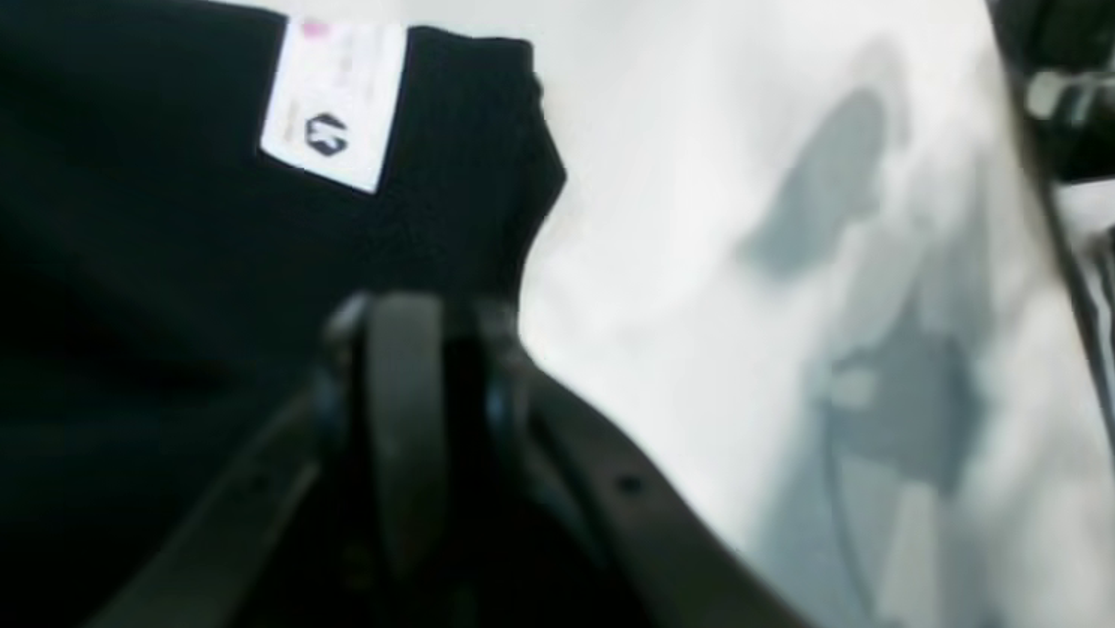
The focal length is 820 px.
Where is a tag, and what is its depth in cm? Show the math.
Location: (337, 69)
Edge pixels: (273, 86), (395, 111)
Span in the image = sqrt((395 - 273)^2 + (111 - 86)^2) = 125 px
Actual span: about 3.4 cm
Distance = focal length * actual span / span in the image = 820 * 3.4 / 125 = 22.3 cm
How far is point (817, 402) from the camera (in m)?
0.27
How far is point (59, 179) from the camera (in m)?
0.20
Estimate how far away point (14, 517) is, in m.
0.17
